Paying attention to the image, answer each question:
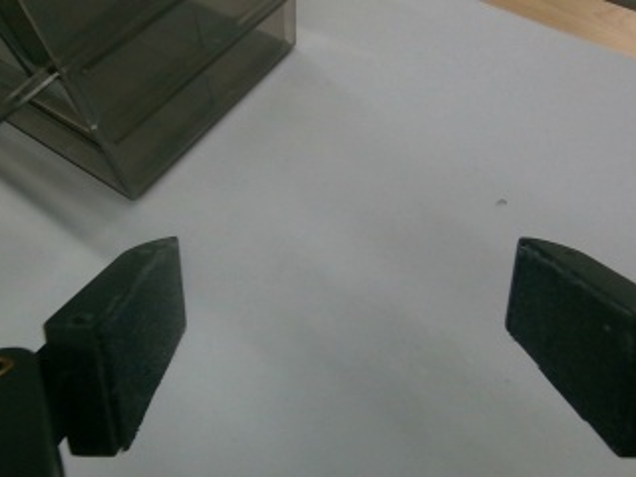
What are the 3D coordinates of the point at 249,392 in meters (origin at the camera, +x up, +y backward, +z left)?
(-0.057, -0.159, 0.025)

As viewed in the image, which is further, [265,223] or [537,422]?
[265,223]

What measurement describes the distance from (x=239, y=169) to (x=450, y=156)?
10.5 cm

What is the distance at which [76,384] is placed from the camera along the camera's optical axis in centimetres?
6.5

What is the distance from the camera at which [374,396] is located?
0.16 metres

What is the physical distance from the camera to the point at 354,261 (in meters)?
0.19

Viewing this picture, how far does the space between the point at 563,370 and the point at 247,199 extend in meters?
0.15

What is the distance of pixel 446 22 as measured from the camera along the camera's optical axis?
270mm

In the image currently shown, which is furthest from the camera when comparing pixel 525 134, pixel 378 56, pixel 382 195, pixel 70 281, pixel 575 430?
pixel 378 56

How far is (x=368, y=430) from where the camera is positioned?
0.504 feet

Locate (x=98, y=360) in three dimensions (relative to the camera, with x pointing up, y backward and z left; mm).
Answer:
(-18, -64, 33)

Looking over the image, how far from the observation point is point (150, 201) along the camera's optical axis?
198 mm

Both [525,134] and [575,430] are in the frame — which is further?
[525,134]

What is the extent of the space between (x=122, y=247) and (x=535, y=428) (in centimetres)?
17.8

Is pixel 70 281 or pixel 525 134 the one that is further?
pixel 525 134

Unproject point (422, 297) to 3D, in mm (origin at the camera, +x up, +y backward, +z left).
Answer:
(-24, -179, -43)

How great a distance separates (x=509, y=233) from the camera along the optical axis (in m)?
0.20

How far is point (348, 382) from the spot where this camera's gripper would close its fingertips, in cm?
6.8

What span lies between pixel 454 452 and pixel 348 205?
108mm

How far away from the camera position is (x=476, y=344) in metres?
0.17

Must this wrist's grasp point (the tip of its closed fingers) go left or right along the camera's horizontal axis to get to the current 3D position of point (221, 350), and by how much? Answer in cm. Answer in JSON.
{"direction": "left", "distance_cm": 4.4}

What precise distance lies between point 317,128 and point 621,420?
184 mm

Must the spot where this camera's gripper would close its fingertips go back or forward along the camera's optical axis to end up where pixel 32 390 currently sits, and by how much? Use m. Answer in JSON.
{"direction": "back", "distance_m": 0.056}

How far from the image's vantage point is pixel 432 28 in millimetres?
267

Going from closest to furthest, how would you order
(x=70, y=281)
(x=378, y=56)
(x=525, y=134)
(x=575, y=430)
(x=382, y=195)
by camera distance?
(x=575, y=430) < (x=70, y=281) < (x=382, y=195) < (x=525, y=134) < (x=378, y=56)

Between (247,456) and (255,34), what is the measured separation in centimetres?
19.0

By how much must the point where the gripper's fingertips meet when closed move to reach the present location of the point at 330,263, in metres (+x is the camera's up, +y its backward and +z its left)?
(-0.004, -0.073, 0.002)
